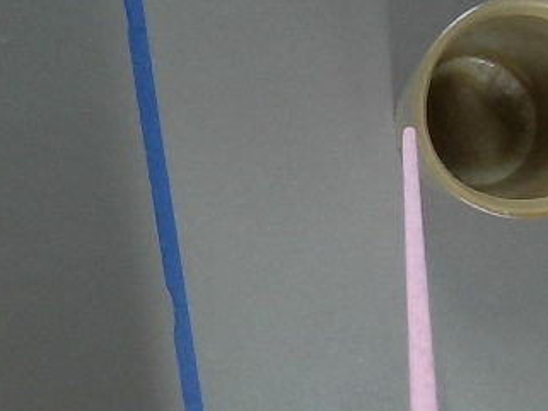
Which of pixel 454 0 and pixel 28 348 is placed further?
pixel 28 348

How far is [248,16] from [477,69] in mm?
121

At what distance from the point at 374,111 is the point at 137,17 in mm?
131

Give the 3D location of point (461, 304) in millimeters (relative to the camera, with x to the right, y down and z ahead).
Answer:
(102, 54, 418)

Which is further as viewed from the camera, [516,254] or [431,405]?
[516,254]

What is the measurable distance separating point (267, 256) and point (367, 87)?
104mm

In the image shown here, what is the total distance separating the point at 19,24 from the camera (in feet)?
1.40

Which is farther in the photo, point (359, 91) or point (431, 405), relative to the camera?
point (359, 91)

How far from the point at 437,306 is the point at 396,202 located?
6.1 centimetres

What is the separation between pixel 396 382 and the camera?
0.42 meters

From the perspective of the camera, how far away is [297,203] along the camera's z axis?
16.62 inches

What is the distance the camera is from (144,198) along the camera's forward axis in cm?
42.8

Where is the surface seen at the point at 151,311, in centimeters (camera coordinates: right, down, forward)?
(-6.5, 5.7, 43.2)

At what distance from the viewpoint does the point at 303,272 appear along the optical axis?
1.392ft

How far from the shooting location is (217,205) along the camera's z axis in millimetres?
426

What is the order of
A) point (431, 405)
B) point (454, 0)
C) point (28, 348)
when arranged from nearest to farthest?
point (431, 405), point (454, 0), point (28, 348)

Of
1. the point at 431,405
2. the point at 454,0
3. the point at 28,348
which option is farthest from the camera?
the point at 28,348

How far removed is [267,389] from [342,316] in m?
0.06

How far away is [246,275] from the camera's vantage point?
0.43m

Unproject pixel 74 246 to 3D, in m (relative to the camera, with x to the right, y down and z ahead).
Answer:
(-0.105, 0.022, 0.433)

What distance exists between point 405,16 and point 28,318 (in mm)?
256

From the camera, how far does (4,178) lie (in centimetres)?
43.4

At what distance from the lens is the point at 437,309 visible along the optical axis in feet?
1.38
